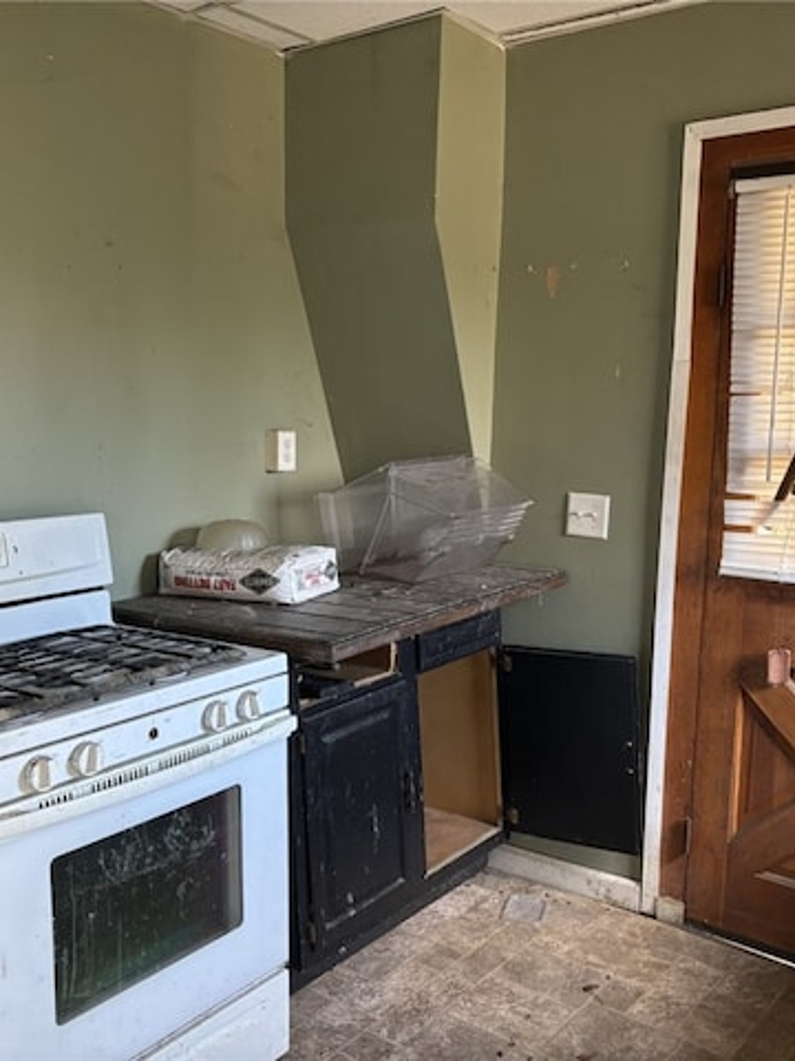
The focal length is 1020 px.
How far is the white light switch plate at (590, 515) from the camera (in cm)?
277.3
